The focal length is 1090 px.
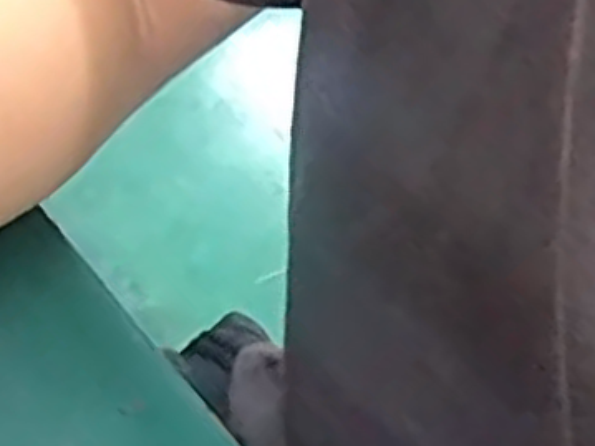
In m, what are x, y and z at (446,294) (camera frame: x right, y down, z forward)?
(0.039, 0.019, 0.307)

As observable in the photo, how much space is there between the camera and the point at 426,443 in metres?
0.324

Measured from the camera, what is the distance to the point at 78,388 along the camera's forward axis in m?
0.286

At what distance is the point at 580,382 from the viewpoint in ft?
0.914

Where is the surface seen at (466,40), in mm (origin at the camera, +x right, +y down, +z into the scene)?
(40, -45, 281)

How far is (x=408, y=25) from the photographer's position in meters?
0.285

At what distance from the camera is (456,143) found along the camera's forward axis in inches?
11.47

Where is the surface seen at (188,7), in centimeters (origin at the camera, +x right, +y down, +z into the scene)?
(-3.4, -6.7, 33.7)

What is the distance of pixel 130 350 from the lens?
297mm

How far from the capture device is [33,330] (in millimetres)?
291

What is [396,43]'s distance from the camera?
11.32 inches

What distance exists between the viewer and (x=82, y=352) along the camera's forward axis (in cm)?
29.2
